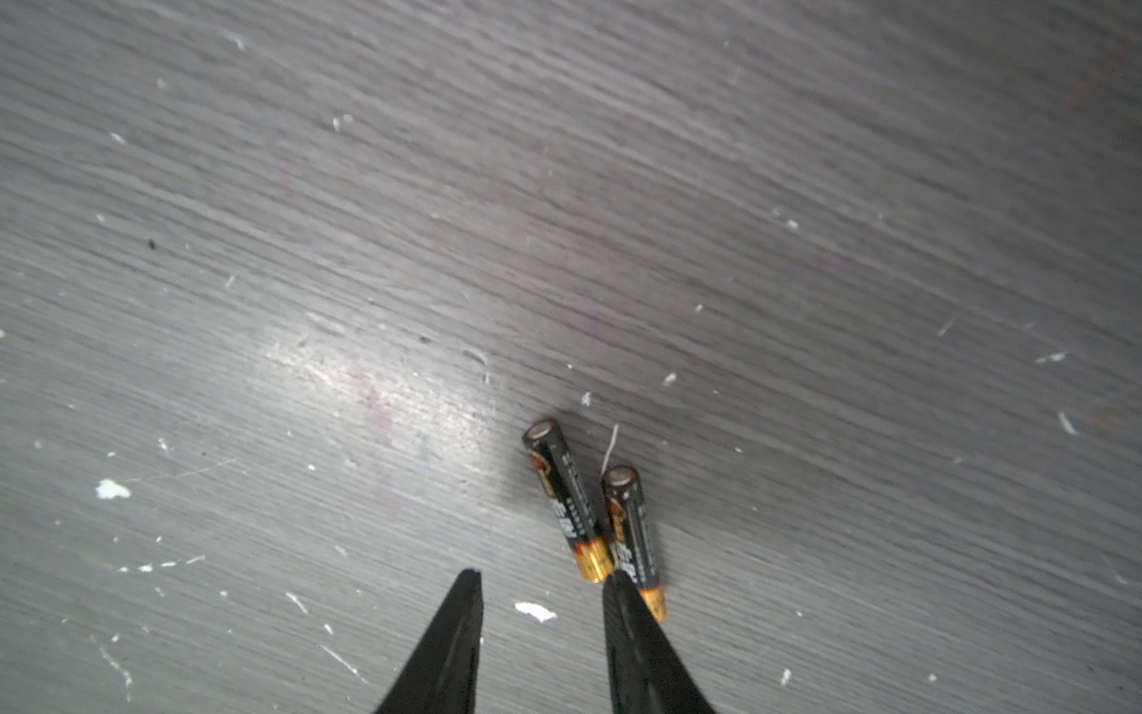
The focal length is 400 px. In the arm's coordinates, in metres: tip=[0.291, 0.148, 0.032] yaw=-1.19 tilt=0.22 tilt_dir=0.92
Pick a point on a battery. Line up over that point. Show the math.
Battery: pixel (545, 444)
Going straight down, the gripper lands at: (549, 524)
Offset right in the picture ≈ 0.000 m
Offset up in the picture ≈ 0.029 m
Picture right, in the arm's axes = (cos(yaw), sin(yaw)) = (cos(-1.19), sin(-1.19)) = (0.372, -0.928)
Picture up, in the arm's axes = (-sin(yaw), cos(yaw)) = (0.928, 0.372)
Move = offset right · picture right + offset up · picture up = 0.000 · (0.372, -0.928) + 0.029 · (0.928, 0.372) = (0.027, 0.011) m
Target = tip + move = (0.291, 0.148) + (0.027, 0.011) = (0.318, 0.159) m
Distance to move = √(0.027² + 0.011²) = 0.029 m
Already lined up (within 0.02 m)? 0.029 ≥ 0.02, so no
